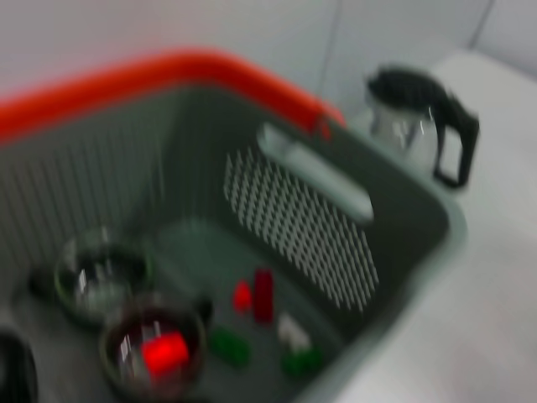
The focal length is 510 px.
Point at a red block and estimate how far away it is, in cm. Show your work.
Pixel: (263, 285)
Endpoints: (263, 269), (263, 322)
Apparent span = 322 - 269 = 53 px
Physical span ≈ 4.9 cm
Distance from the camera = focal length · physical span / apparent span = 510 · 4.9 / 53 = 47.2 cm
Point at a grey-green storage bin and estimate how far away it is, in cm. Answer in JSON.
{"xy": [148, 150], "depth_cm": 41.9}
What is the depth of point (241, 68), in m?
0.381
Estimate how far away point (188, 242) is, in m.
0.496
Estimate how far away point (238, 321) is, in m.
0.443
